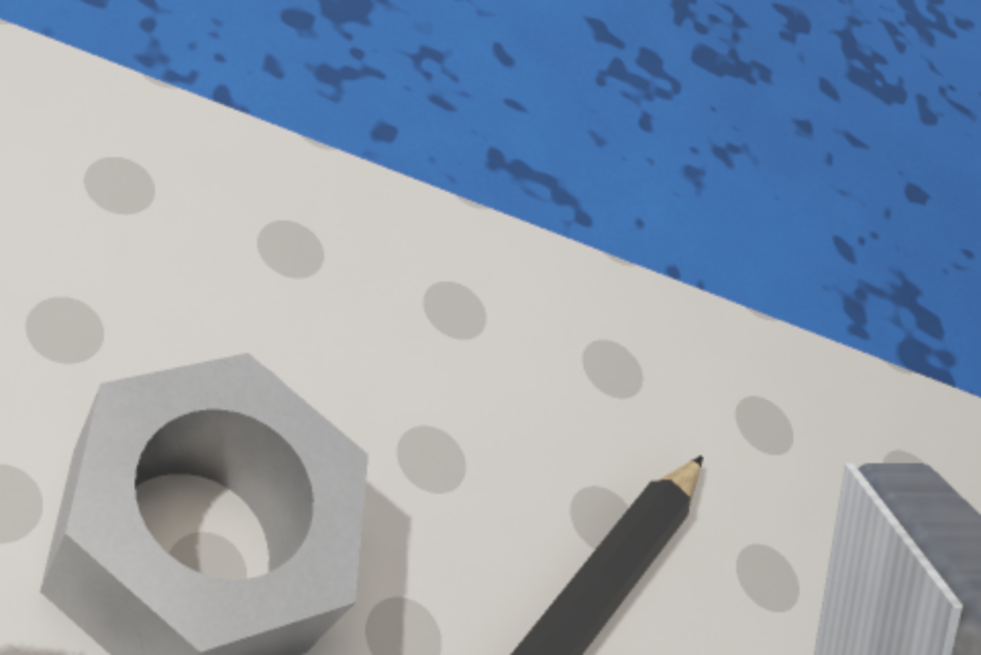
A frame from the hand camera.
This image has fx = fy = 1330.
For the fingers to line up with the nut at (243, 456), the hand should shift 13 mm left.
The fingertips would draw level with the nut at (243, 456) after a forward move of 58 mm.
Distance from the claw tips to the point at (694, 168) is estimated at 172 mm.
